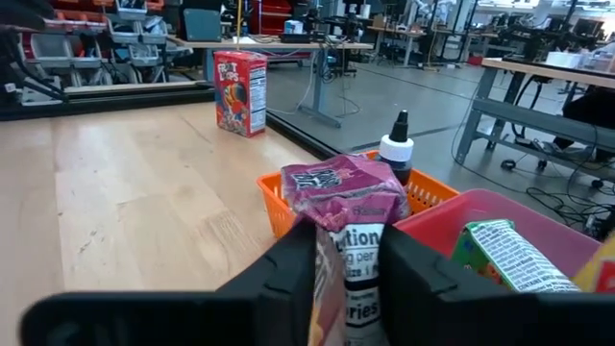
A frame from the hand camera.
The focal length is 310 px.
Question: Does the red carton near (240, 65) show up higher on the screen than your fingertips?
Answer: Yes.

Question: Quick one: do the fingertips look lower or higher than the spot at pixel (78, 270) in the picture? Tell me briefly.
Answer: In the picture, the fingertips appear higher than the spot at pixel (78, 270).

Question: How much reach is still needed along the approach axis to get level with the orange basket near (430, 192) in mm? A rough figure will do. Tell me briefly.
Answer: 179 mm along the approach axis.

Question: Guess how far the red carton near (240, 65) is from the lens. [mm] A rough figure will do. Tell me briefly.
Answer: It's 444 mm away.

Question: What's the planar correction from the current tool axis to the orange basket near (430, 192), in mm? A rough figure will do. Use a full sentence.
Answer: It's 106 mm right and 66 mm down in the gripper's frame.

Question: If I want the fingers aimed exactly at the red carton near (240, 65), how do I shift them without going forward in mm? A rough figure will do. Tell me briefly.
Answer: Correction is 109 mm left and 46 mm up.

